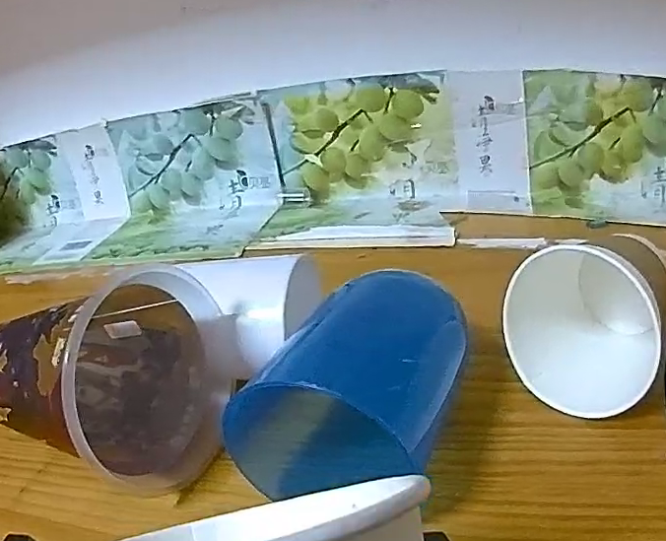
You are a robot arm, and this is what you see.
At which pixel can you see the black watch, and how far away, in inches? I can't tell, because I don't see any black watch.
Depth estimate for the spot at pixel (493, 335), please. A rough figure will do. Approx. 12in.
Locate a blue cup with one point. (348, 387)
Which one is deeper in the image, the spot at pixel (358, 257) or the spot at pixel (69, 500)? The spot at pixel (358, 257).
